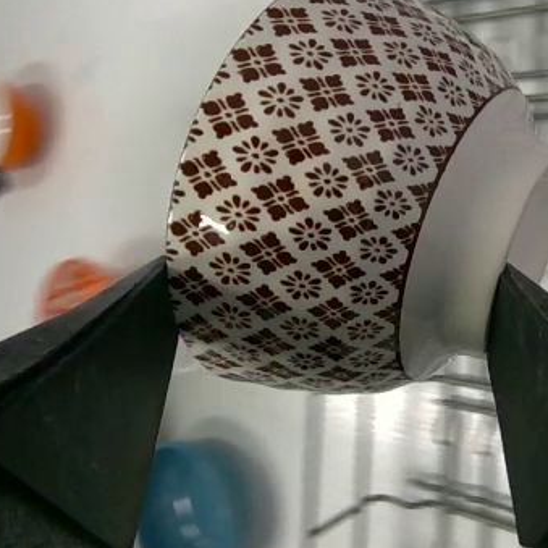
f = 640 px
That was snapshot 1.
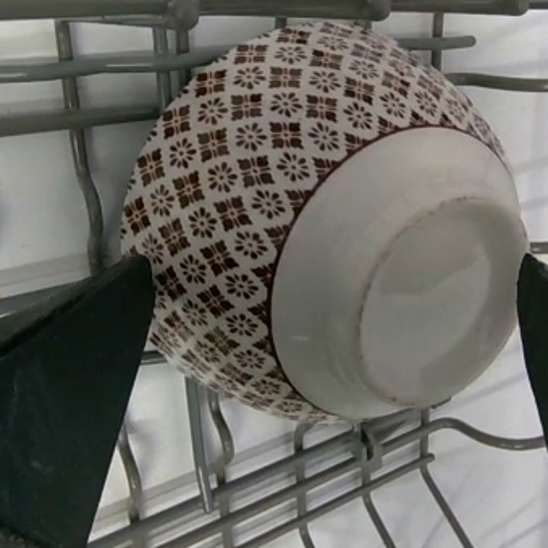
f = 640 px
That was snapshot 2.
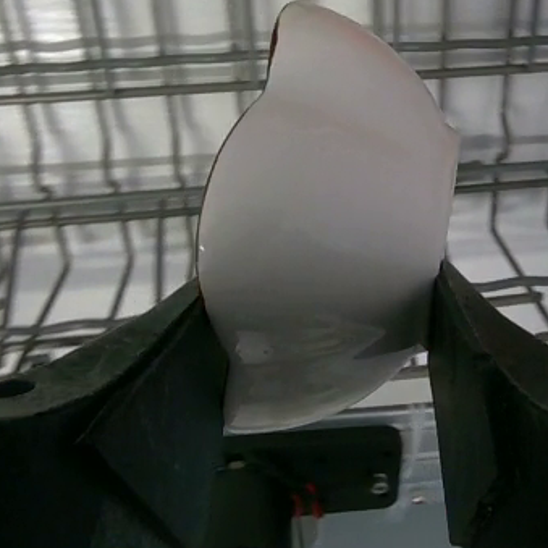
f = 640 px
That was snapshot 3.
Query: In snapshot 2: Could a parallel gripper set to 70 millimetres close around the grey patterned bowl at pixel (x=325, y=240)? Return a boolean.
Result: False
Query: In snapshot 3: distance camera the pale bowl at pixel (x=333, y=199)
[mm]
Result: I'd say 122 millimetres.
